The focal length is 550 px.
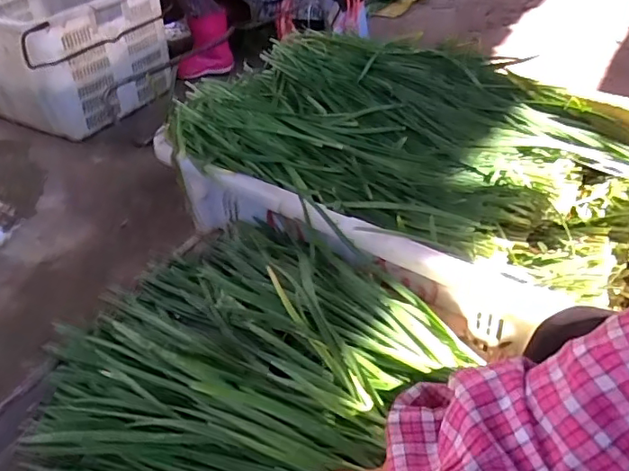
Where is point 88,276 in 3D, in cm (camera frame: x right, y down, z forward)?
(-45.0, 7.6, 112.2)

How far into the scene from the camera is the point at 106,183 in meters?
1.378

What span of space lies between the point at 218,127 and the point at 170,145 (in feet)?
0.237

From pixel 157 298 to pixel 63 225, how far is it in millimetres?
709

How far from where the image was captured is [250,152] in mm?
701

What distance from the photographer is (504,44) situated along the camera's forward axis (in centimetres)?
179.2

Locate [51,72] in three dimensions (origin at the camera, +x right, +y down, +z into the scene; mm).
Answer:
(-660, -414, 1358)

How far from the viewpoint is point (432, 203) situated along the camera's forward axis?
2.261 feet

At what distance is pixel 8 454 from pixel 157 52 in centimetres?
130.1

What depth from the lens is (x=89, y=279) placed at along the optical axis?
109.6 cm

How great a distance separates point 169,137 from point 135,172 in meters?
0.731

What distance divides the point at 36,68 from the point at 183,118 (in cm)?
83.5

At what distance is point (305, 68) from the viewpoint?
2.701 ft

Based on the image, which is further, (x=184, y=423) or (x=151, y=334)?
(x=151, y=334)

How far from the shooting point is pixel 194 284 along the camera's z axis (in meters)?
0.651

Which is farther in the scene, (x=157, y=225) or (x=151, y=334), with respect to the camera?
(x=157, y=225)

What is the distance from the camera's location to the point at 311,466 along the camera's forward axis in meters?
0.429

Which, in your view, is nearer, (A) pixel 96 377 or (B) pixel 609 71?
(A) pixel 96 377

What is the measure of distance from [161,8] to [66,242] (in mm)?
753

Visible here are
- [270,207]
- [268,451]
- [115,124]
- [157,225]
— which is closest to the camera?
[268,451]

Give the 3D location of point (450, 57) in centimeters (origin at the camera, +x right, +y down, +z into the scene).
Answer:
(22.6, -29.9, 89.2)

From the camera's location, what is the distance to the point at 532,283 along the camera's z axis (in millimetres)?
600

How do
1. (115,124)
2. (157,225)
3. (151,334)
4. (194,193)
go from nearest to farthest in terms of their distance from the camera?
(151,334), (194,193), (157,225), (115,124)
